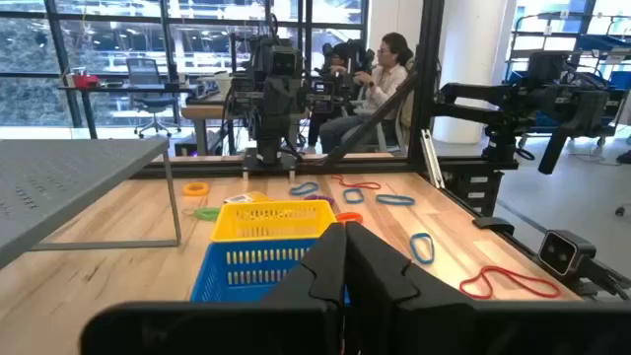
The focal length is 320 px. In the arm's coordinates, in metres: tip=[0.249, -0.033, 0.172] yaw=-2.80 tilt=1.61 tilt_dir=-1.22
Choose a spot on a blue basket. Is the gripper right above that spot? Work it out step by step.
Blue basket: at (246, 266)
Where the gripper would land: below the image
Error right in the image ~ -0.093 m
Error up in the image ~ 0.231 m
Image right, in the arm's axes = (cos(yaw), sin(yaw)) = (cos(-2.80), sin(-2.80)) = (-0.942, -0.335)
Image up, in the arm's axes = (-sin(yaw), cos(yaw)) = (0.335, -0.942)
Move = error right * image right + error up * image up = -0.093 * (-0.942, -0.335) + 0.231 * (0.335, -0.942) = (0.165, -0.186) m
Target = tip + move = (0.249, -0.033) + (0.165, -0.186) = (0.414, -0.219) m
Length of the move = sqrt(0.165**2 + (-0.186)**2) = 0.249 m
Lined up (within 0.02 m)? 0.249 >= 0.02, so no
